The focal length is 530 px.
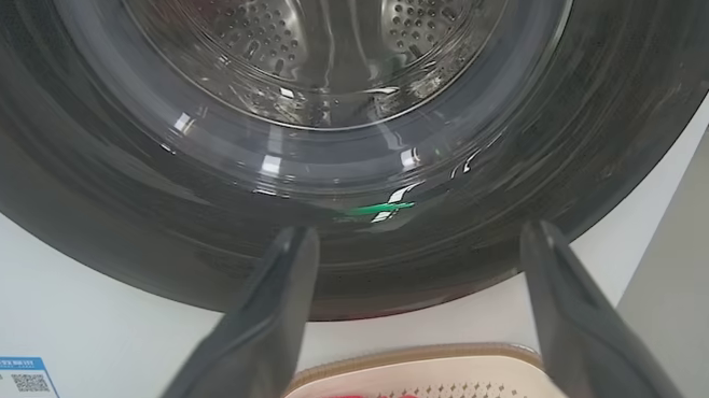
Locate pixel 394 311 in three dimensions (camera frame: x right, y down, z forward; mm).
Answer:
(32, 87, 414)

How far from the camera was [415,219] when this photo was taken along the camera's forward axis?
38.2 centimetres

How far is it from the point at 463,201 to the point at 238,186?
0.160 metres

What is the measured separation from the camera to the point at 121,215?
1.157 ft

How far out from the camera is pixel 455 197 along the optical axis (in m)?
0.376

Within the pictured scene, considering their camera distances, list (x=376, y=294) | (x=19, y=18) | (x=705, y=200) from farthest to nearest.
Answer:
(x=705, y=200), (x=376, y=294), (x=19, y=18)

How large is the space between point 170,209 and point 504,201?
22.5 cm

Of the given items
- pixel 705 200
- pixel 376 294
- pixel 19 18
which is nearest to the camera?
pixel 19 18

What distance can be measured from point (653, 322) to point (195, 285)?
24.79 inches

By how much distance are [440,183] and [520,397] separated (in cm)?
26.5

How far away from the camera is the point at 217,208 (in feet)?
1.223

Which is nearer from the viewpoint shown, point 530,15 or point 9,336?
point 530,15

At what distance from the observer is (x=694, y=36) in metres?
0.284

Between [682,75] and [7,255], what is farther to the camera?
[7,255]

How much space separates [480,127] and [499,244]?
0.087 m

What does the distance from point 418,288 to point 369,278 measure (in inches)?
1.50

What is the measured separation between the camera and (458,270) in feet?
1.279

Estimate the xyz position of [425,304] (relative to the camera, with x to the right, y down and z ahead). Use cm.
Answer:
(5.5, 8.2, 41.2)

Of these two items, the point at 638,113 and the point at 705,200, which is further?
the point at 705,200

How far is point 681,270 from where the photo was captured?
0.799 metres

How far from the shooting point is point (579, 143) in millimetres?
335

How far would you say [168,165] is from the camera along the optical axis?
360 mm

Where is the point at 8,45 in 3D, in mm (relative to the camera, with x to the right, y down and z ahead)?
(-187, -83, 296)
